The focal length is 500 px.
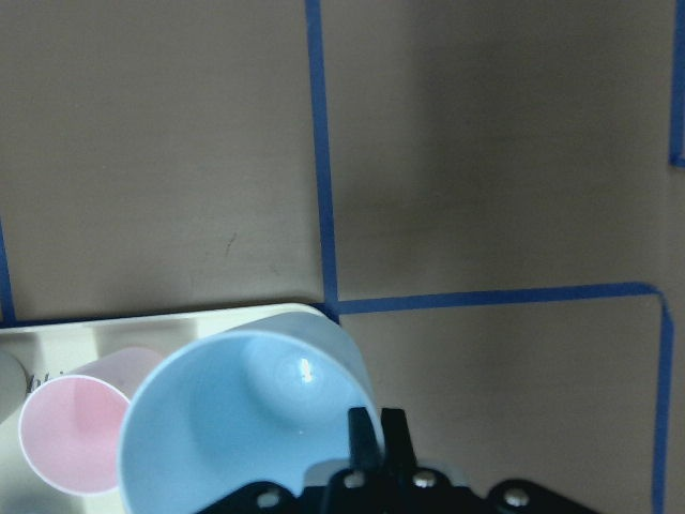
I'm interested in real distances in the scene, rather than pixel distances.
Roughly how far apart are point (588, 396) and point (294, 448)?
0.941ft

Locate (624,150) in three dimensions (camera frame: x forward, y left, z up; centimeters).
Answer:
(36.2, -20.3, 7.8)

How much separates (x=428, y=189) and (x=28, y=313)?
327mm

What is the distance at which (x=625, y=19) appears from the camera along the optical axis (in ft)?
1.143

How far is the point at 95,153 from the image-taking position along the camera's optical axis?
1.215 feet

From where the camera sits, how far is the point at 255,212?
37.4cm

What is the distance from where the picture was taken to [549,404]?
1.286 ft

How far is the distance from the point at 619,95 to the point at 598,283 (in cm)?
13.8

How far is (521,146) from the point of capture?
0.362 metres

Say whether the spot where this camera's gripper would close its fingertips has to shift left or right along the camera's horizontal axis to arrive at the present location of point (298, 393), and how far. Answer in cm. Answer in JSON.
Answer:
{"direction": "left", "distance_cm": 3.3}

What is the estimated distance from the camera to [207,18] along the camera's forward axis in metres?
0.354

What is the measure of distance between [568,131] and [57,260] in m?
0.398

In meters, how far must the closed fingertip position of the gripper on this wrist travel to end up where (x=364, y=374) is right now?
0.025

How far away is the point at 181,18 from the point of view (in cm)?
35.4

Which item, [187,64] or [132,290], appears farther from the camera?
[132,290]

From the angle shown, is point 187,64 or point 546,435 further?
point 546,435

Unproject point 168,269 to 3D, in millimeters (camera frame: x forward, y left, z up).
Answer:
(382, 138, -10)

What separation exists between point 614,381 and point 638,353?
0.028 m

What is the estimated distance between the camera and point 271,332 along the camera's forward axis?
0.504ft

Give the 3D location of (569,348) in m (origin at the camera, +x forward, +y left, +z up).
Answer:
(0.385, -0.173, -0.072)

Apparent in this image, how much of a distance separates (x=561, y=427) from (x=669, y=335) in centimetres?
11.0

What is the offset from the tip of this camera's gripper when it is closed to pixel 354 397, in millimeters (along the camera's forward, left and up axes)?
(36, 9, 2)

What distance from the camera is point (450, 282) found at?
379 mm

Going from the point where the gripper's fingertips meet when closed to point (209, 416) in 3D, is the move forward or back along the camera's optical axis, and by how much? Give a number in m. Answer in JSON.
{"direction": "forward", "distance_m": 0.025}

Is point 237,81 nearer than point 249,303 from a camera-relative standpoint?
Yes
